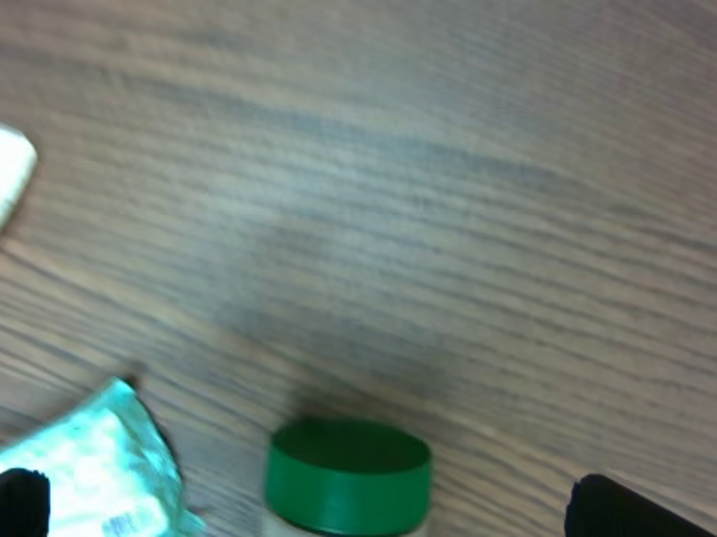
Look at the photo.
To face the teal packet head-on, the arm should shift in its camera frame down.
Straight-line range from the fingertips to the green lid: 4.0 inches.
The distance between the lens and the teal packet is 9.3 inches.
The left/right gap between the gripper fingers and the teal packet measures 3.2 inches left.
